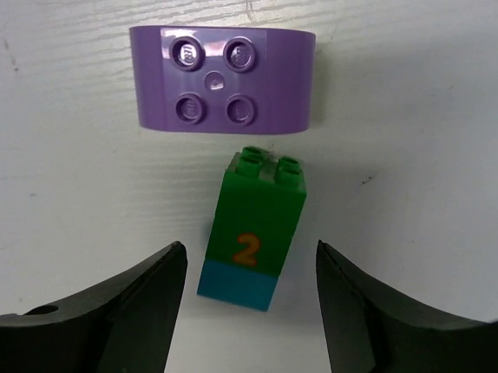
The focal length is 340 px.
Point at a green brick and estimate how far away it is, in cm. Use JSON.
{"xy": [252, 230], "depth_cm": 13.5}
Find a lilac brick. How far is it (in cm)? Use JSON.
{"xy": [222, 80], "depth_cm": 10.7}
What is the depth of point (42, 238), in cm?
17.8
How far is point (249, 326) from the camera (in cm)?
19.5
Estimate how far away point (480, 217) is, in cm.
16.3
